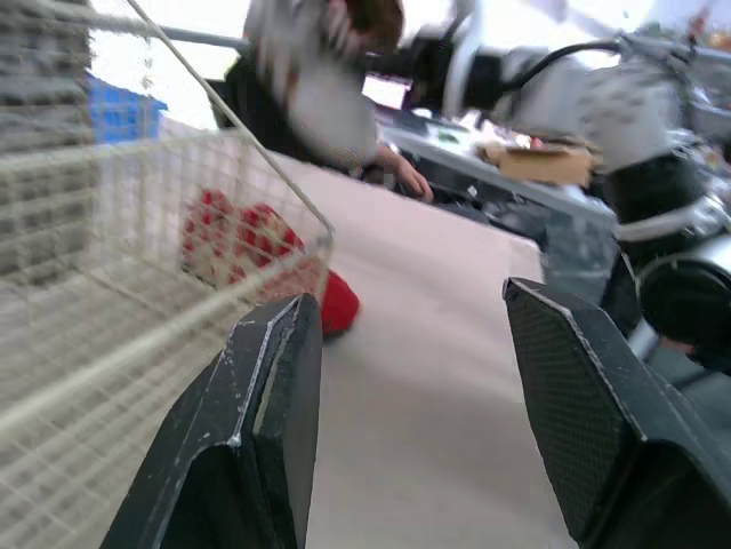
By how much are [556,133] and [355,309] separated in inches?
7.64

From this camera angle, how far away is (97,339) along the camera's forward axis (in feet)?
0.952

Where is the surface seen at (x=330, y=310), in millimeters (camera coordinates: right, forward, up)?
(-28, 342, -31)

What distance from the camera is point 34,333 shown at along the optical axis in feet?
0.918

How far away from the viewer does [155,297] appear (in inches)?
13.42

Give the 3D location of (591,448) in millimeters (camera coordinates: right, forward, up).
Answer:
(31, 63, -25)

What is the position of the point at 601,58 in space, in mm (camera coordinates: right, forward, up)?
(154, 300, 137)

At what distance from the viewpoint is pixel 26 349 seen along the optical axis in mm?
267

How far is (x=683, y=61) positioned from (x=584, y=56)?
59mm

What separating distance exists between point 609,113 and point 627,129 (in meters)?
0.016

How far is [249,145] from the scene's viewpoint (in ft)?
0.861

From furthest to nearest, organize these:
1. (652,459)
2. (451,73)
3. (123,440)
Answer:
(451,73) → (123,440) → (652,459)

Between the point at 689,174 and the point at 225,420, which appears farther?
the point at 689,174

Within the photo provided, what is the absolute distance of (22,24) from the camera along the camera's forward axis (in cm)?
21.1

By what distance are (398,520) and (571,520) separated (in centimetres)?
18.4

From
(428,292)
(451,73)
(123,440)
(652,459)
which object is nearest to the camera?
(652,459)

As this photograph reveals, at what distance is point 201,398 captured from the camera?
61 mm

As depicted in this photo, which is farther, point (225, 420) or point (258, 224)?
point (258, 224)

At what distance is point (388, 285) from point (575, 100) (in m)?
0.225

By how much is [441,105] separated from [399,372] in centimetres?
19.9

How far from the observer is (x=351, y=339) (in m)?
0.357

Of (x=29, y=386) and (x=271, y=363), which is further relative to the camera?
(x=29, y=386)

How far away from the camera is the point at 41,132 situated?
0.241 m
